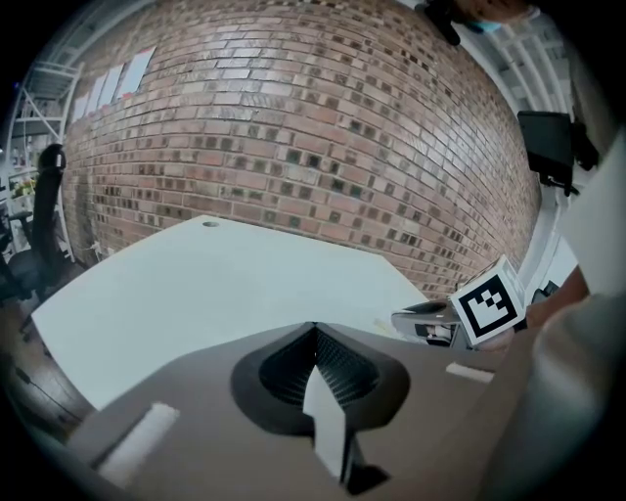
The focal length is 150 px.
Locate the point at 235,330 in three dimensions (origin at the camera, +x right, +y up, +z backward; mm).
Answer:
(-98, -102, -161)

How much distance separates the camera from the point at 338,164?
49.9 cm

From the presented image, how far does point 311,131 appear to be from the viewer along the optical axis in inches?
17.44

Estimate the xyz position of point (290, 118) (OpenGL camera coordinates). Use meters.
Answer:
(-0.076, 0.467, -0.418)

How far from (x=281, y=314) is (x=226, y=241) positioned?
277mm

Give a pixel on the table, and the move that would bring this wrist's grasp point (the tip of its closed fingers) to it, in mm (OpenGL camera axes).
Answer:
(216, 284), offset (-171, -5, -112)

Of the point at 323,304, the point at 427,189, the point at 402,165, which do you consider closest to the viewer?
the point at 323,304

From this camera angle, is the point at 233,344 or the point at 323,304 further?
the point at 323,304

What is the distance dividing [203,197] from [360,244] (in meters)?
0.687

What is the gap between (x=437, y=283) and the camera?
0.795m

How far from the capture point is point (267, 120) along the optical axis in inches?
16.23

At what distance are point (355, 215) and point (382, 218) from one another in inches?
5.13

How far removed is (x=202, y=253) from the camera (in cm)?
28.5

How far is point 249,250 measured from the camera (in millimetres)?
366

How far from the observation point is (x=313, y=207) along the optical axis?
556 mm

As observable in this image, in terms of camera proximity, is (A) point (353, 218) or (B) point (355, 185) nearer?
(B) point (355, 185)

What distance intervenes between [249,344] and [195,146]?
2.311 feet

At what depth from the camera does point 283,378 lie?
0.066 meters
